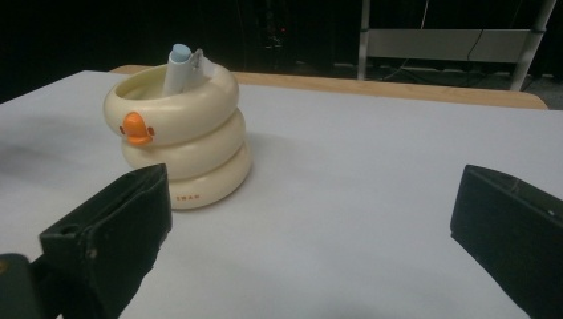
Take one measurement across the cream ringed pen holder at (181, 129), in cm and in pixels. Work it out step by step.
Real size ≈ 9.7 cm
Edge pixels: (121, 147), (245, 124)
Size in the image = √((245 - 121)² + (147 - 124)²) = 126 px
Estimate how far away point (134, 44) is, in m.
1.304
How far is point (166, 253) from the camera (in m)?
0.211
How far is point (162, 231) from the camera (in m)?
0.078
